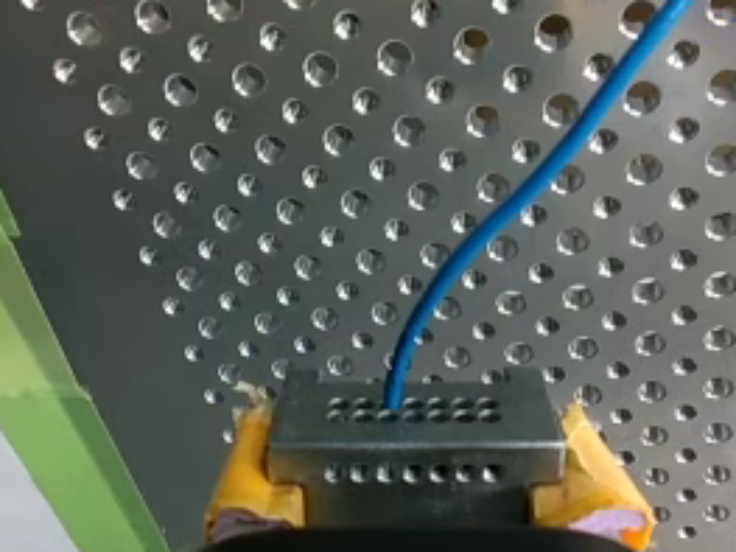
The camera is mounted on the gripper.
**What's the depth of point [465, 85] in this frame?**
22.3 centimeters, roughly.

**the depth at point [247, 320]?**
Looks like 28.2 centimeters.

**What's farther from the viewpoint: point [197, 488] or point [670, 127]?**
That would be point [197, 488].

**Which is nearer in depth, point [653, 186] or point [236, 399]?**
Point [653, 186] is the nearer one.

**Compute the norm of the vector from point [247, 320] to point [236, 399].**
Roughly 3.7 centimeters.

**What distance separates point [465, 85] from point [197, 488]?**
I'd say 20.1 centimeters.

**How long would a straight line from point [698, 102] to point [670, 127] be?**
Estimated: 0.9 centimeters.

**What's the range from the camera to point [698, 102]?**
Its depth is about 21.5 centimeters.

